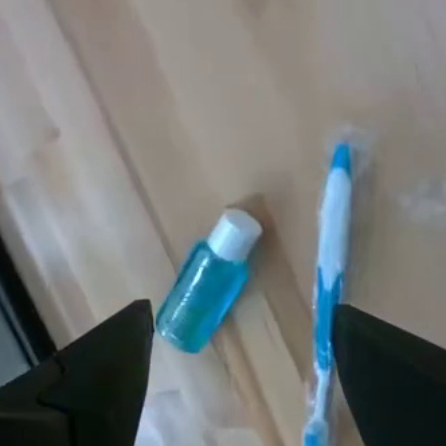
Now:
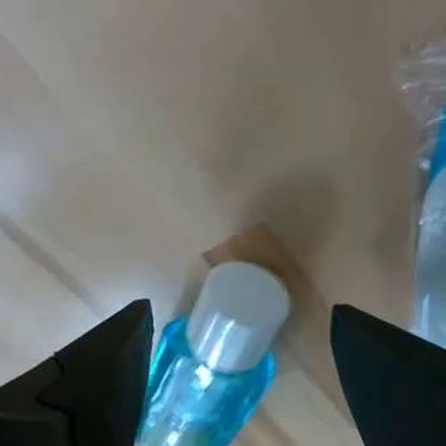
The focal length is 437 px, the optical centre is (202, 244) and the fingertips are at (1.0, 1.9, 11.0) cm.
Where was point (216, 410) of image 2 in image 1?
[208, 292]
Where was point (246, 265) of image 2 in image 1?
[243, 210]
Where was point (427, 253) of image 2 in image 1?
[324, 221]
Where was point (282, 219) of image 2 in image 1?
[266, 191]
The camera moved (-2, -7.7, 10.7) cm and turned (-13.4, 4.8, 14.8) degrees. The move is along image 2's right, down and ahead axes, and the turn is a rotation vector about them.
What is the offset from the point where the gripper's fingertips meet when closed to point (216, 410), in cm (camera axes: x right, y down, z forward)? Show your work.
Same point in image 1: (208, 292)
Lens distortion: small
With the camera's turn undone = (208, 292) rotated by (13.4, -4.8, -14.8) degrees = (170, 192)
Parallax in y = 192 − 410 = -218 px
Pixels from centre = 192 − 244 = -52 px
Depth = (focal length × move down − pixels from centre × move ahead) ÷ parallax = (437 × (-7.7) − (-52) × 10.7) ÷ (-218) = (-3364.9 − (-556.4)) ÷ (-218) = -2808.5 ÷ (-218) = 12.9 cm
Right of the camera = (x − centre x) × depth ÷ focal length = (216 − 202) × 12.9 ÷ 437 = 0.4 cm
Down from the camera = (y − centre y) × depth ÷ focal length = (410 − 244) × 12.9 ÷ 437 = 4.9 cm
Offset = (right, down, depth) − fingertips = (0.4, 4.9, 12.9) − (1.0, 1.9, 11.0) = (-0.6, 3.0, 1.9) cm
Between the fingers? no
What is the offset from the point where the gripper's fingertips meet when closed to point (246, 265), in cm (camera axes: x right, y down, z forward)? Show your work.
Same point in image 1: (243, 210)
Lens distortion: small
With the camera's turn undone = (243, 210) rotated by (13.4, -4.8, -14.8) degrees = (184, 100)
Parallax in y = 100 − 265 = -165 px
Pixels from centre = 100 − 244 = -144 px
Depth = (focal length × move down − pixels from centre × move ahead) ÷ parallax = (437 × (-7.7) − (-144) × 10.7) ÷ (-165) = (-3364.9 − (-1540.8)) ÷ (-165) = -1824.1 ÷ (-165) = 11.1 cm
Right of the camera = (x − centre x) × depth ÷ focal length = (246 − 202) × 11.1 ÷ 437 = 1.1 cm
Down from the camera = (y − centre y) × depth ÷ focal length = (265 − 244) × 11.1 ÷ 437 = 0.5 cm
Offset = (right, down, depth) − fingertips = (1.1, 0.5, 11.1) − (1.0, 1.9, 11.0) = (0.1, -1.4, 0.1) cm
Between the fingers? maybe
